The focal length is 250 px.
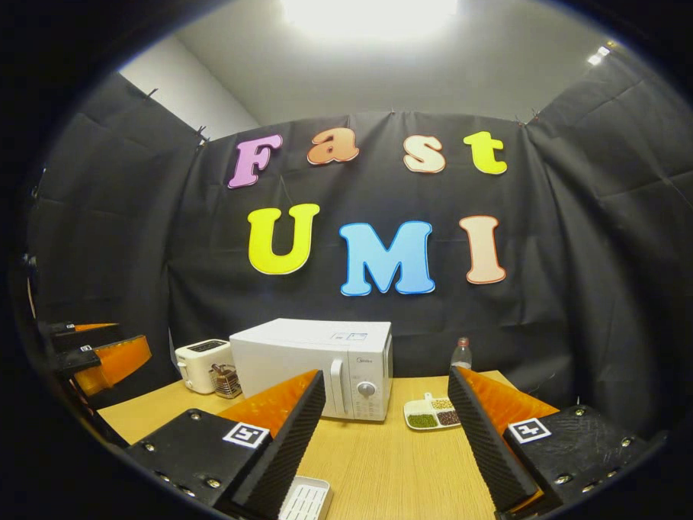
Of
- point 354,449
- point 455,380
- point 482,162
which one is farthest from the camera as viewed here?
point 482,162

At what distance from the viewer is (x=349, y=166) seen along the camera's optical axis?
990 millimetres

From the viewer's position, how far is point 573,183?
24.10 inches

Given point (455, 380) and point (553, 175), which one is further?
point (553, 175)

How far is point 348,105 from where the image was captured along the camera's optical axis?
211.9cm

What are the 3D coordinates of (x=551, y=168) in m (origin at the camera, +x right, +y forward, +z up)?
(0.887, 0.732, 0.489)

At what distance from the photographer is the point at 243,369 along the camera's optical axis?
565mm

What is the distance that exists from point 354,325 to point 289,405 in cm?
68.7

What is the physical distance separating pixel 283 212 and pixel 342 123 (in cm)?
58.3

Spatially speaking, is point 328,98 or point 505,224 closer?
point 505,224

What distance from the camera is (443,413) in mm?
473

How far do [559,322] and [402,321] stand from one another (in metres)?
0.65

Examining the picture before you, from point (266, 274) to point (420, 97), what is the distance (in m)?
2.38

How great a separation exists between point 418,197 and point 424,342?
25.03 inches

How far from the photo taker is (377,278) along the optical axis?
2.920ft

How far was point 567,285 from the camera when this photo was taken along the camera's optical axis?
0.66 m

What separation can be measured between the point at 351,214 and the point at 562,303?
3.109ft

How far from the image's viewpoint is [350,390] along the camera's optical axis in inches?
19.58

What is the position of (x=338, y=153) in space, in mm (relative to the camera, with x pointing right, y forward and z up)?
(-49, 1011, 543)

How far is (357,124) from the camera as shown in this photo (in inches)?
40.59

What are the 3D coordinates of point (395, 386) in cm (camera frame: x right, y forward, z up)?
(14.8, 69.8, -47.8)

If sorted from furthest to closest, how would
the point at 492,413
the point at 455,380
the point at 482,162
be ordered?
the point at 482,162 > the point at 455,380 > the point at 492,413

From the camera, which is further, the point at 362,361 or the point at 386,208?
the point at 386,208
